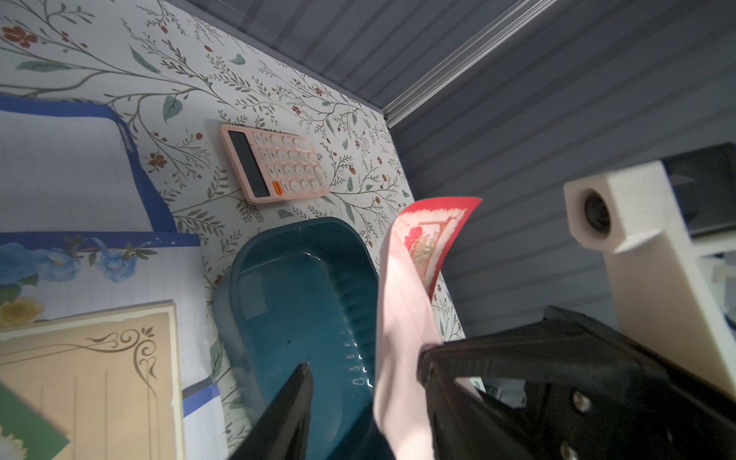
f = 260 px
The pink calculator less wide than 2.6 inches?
Nope
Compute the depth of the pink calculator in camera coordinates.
The camera depth at the pink calculator is 12.1 inches.
